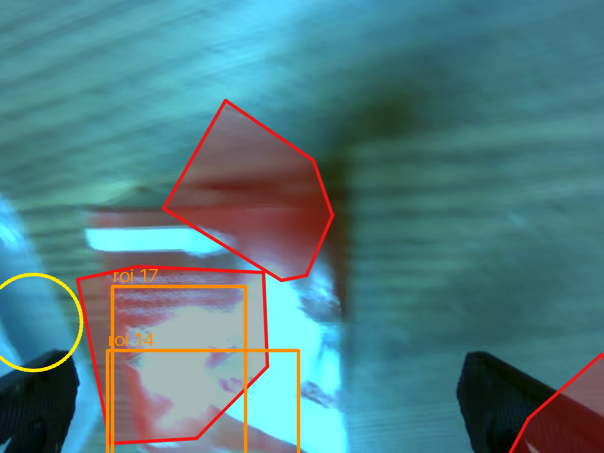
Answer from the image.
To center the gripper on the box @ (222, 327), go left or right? left
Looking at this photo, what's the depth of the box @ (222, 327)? 0.117 meters
